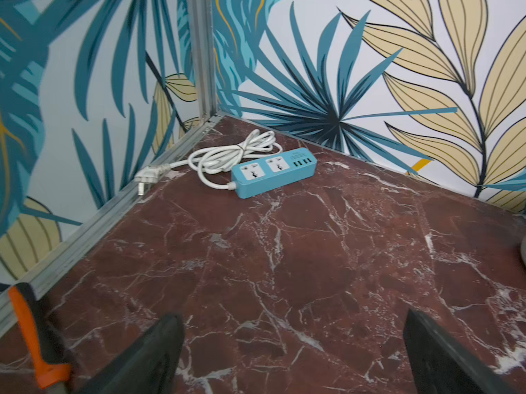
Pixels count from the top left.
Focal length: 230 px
check: width of the blue power strip < 30 millimetres? (Y/N)
N
